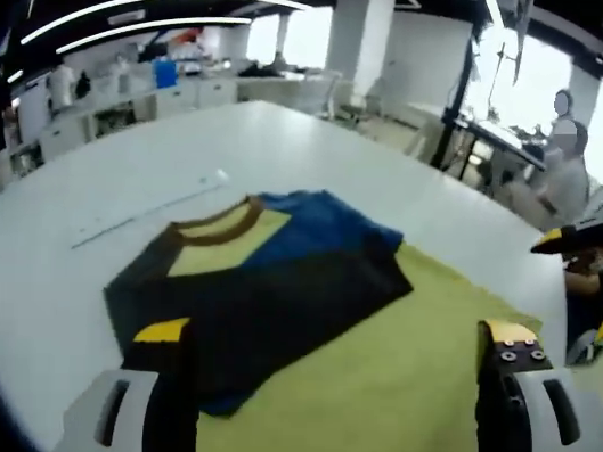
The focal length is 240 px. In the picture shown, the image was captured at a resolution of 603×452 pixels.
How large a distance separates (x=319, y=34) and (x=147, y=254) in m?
5.58

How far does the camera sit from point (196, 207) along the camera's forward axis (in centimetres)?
32.7

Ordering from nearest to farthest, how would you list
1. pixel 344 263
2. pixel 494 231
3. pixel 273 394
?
pixel 273 394 → pixel 344 263 → pixel 494 231

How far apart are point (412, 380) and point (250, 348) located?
0.449 feet

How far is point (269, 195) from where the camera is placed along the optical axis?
0.36 meters

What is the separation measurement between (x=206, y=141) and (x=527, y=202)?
5.639 ft

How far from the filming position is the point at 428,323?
202mm

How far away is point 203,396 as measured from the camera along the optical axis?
13.7 centimetres

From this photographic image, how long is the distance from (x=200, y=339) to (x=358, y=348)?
0.441 ft

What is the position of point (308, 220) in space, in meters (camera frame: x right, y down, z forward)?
(0.009, -0.007, 0.315)

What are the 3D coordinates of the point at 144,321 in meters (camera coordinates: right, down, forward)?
(-0.149, 0.087, 0.177)

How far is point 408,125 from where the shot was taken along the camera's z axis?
160.19 inches

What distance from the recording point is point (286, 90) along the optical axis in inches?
96.79

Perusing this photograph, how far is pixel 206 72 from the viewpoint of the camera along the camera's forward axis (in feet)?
13.73

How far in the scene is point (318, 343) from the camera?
0.19m

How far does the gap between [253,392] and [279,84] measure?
281.5 centimetres

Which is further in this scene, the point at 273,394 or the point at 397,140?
the point at 397,140

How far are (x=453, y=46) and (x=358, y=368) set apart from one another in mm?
4876

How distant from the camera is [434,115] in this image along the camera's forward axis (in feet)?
5.20

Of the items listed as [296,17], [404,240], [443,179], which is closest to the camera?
[404,240]

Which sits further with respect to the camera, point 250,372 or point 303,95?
point 303,95

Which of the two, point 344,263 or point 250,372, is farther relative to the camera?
point 344,263

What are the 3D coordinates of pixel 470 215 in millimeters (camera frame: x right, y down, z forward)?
(311, -19, 372)
